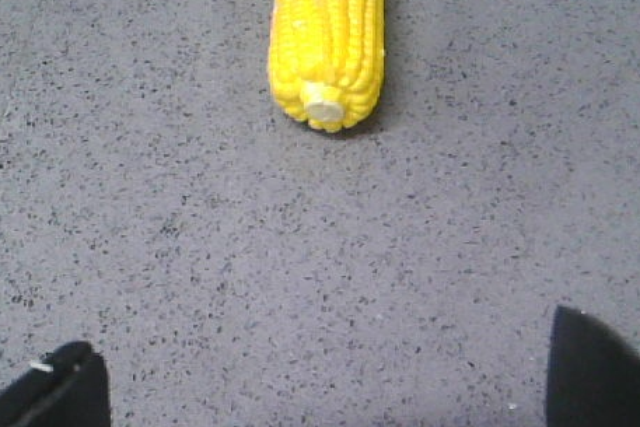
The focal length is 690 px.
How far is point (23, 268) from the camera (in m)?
0.279
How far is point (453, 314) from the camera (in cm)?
27.1
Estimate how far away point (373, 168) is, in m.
0.307
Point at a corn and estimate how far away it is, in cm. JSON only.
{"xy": [328, 56], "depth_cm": 28.3}
